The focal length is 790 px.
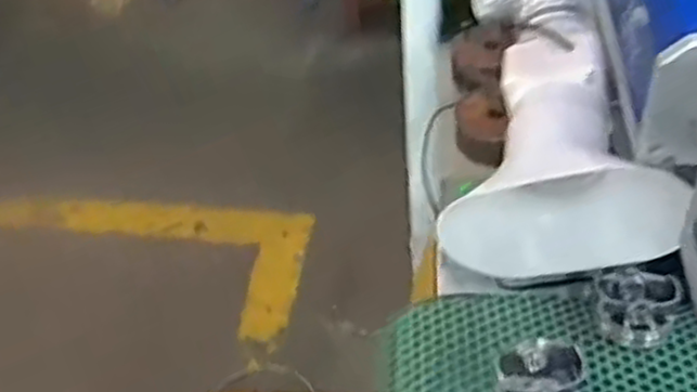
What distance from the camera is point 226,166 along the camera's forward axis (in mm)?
2732

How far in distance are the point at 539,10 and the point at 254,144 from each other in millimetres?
2100

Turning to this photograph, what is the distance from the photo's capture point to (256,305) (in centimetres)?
183.8

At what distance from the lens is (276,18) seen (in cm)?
259.8

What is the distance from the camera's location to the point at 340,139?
9.149ft

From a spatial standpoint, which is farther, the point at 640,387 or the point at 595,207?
the point at 640,387

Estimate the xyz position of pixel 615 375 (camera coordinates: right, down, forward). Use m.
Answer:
(0.241, 0.163, 0.719)

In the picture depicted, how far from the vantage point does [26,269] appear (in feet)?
6.563

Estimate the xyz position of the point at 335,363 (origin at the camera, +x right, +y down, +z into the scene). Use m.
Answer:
(-0.030, 0.377, 1.786)

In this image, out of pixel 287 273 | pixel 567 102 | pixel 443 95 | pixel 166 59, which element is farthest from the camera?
pixel 166 59

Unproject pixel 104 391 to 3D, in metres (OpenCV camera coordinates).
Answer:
(-0.589, 0.472, 1.914)

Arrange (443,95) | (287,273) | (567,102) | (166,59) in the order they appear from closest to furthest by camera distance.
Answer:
(567,102) → (443,95) → (287,273) → (166,59)

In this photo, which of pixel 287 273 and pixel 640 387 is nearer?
pixel 640 387

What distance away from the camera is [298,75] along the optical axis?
2688 mm

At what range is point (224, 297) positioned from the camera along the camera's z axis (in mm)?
1941

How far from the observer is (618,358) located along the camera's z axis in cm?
72.9

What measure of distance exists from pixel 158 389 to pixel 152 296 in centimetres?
23.1

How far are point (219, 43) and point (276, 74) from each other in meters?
0.218

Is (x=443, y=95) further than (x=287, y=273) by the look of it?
No

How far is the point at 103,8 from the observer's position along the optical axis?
2.417 m

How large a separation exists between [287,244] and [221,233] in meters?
0.195

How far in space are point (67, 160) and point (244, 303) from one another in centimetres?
90.7

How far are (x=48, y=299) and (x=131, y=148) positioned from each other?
705mm
